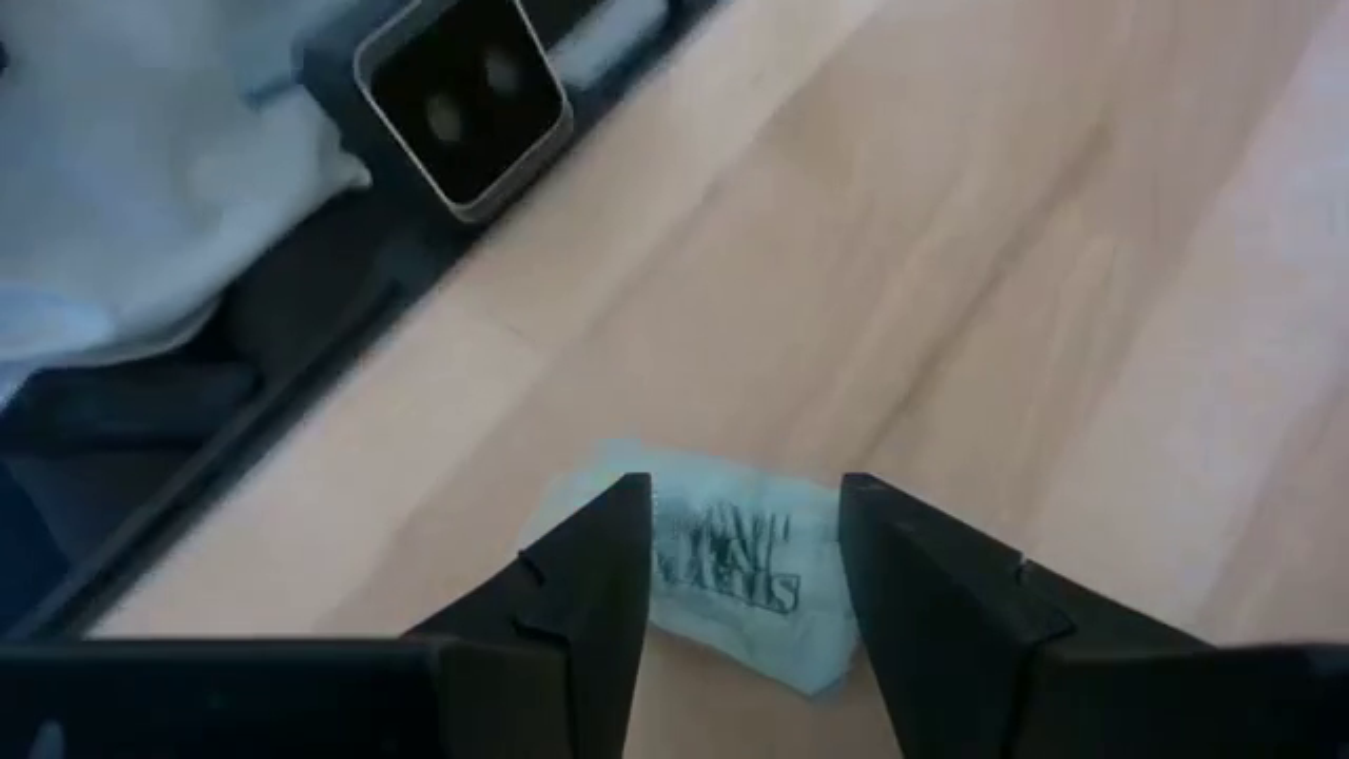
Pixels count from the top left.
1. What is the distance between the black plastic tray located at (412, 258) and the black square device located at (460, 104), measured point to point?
The estimated distance from the black square device located at (460, 104) to the black plastic tray located at (412, 258) is 1.9 inches.
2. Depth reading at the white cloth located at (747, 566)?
Judging by eye, the white cloth located at (747, 566) is 4.6 inches from the camera.
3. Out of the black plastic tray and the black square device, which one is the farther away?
Between the black square device and the black plastic tray, the one that lies farther from the camera is the black plastic tray.
